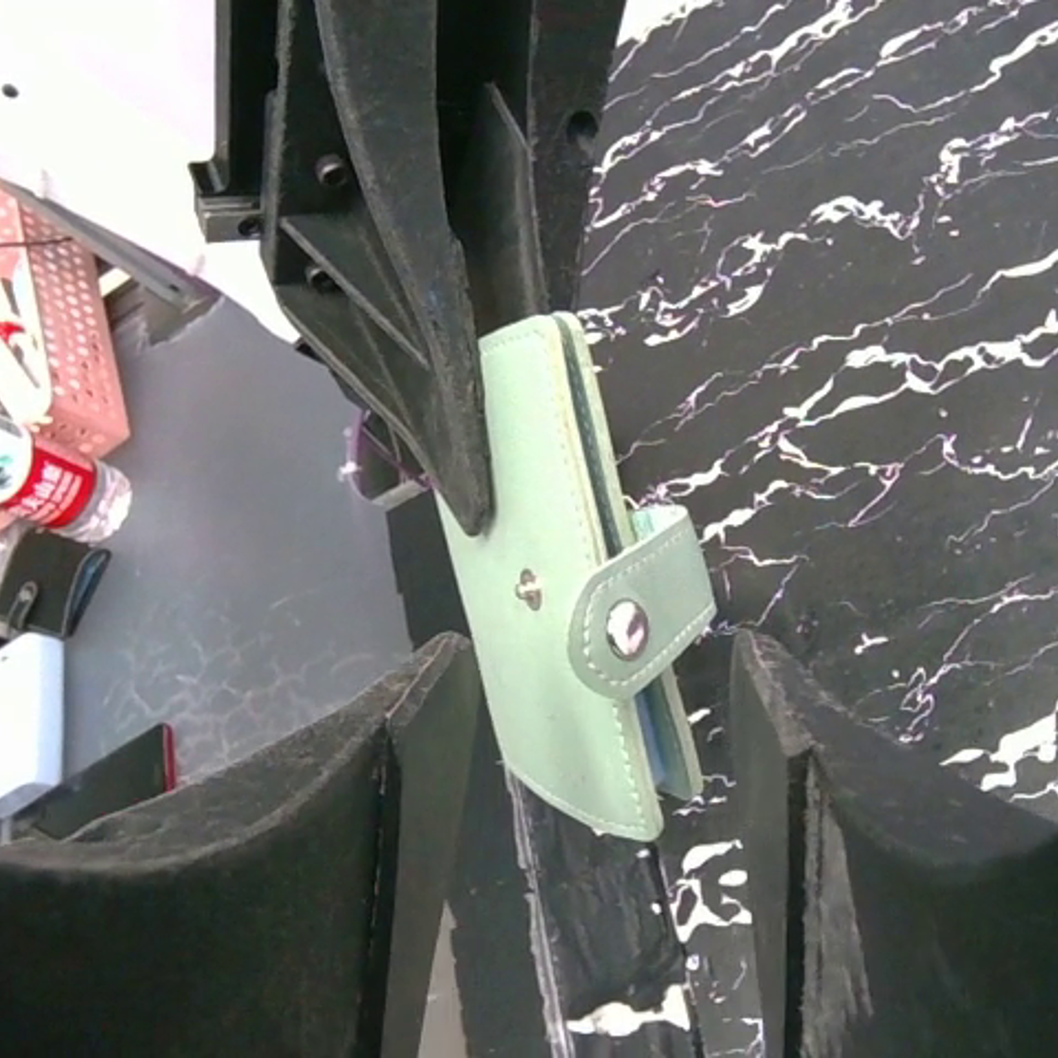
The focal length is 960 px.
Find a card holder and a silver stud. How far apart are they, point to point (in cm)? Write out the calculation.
Card holder: pixel (587, 585), depth ≈ 17.8 cm
Silver stud: pixel (624, 627), depth ≈ 18.1 cm
Offset across the image ≈ 1.1 cm
Depth offset = 18.1 − 17.8 = 0.3 cm
Straight-line distance = √(offset across the image² + depth offset²) = √(1.1² + 0.3²) = 1.1 cm
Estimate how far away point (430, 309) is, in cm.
18.9
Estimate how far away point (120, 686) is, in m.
0.695
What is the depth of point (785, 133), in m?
0.605
